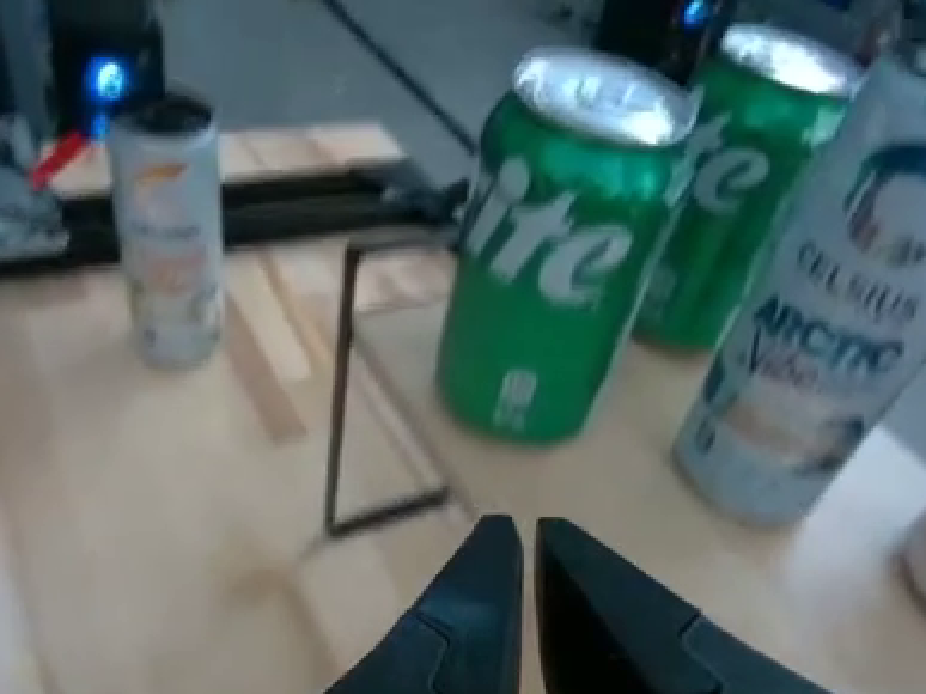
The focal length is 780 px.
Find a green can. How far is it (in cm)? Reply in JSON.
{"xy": [573, 195], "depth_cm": 21.5}
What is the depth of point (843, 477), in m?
0.311
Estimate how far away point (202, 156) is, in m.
0.410
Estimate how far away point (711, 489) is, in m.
0.281
